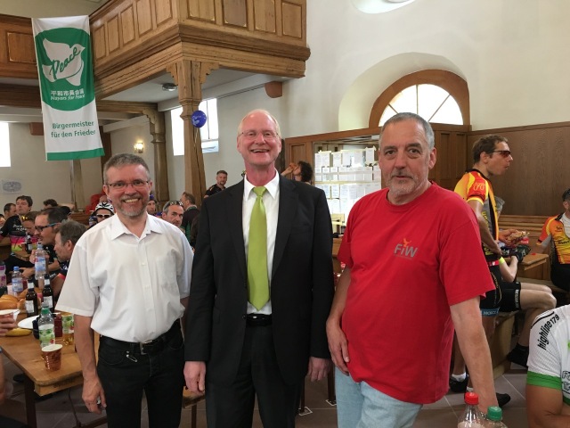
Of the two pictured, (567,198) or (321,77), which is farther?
(321,77)

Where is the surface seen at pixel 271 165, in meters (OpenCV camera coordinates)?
(-0.06, -0.21, 1.88)

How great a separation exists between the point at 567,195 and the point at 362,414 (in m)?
4.15

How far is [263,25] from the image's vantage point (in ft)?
25.3

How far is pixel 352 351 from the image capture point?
1.68m

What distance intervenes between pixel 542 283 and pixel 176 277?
177 inches

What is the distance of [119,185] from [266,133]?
2.29ft

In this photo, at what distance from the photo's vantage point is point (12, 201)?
1493 cm

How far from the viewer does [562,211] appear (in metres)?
5.75

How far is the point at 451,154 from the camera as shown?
625cm

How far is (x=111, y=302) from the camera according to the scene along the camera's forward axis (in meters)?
1.94

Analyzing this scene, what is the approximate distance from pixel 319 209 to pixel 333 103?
6.60 m

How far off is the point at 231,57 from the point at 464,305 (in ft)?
22.4

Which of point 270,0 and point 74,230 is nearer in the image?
point 74,230

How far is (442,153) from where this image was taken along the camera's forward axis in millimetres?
6152

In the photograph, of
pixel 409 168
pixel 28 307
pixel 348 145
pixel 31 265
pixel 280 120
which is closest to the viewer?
pixel 409 168

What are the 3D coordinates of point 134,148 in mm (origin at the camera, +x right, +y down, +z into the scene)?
(-4818, -2101, 14125)

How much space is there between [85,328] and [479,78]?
617cm

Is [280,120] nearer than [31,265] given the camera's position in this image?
No

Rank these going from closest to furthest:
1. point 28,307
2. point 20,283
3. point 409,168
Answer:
point 409,168, point 28,307, point 20,283

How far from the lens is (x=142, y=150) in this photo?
13805mm

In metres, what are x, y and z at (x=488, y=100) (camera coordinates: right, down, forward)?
(2.89, -1.61, 6.24)

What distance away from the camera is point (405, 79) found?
7.71m
